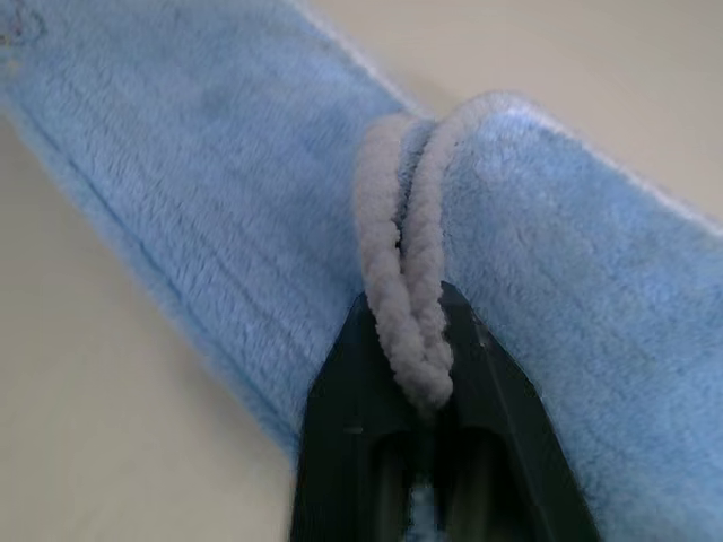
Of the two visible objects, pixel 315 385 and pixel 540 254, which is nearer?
pixel 315 385

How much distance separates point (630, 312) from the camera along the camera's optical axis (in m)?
0.091

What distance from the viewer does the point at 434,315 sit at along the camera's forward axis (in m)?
0.067

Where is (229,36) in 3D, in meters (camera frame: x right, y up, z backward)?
(-0.038, 0.070, -0.133)

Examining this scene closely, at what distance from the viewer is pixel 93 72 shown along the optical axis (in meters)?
0.119

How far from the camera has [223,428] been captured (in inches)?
3.68

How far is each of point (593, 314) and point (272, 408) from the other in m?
0.068

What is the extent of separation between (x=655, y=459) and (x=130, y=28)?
0.167 m

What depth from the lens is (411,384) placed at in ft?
0.203

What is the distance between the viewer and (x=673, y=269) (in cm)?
9.6

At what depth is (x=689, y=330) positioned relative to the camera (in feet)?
0.295

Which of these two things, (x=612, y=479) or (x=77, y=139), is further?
(x=77, y=139)

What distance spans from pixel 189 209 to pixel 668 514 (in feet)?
0.363

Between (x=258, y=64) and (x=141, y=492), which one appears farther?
(x=258, y=64)

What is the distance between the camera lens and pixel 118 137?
0.363 feet

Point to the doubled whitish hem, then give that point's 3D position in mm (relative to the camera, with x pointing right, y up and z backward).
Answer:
[401,260], at (8, 2, -75)

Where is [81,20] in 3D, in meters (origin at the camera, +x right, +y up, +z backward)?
(-0.079, 0.072, -0.127)
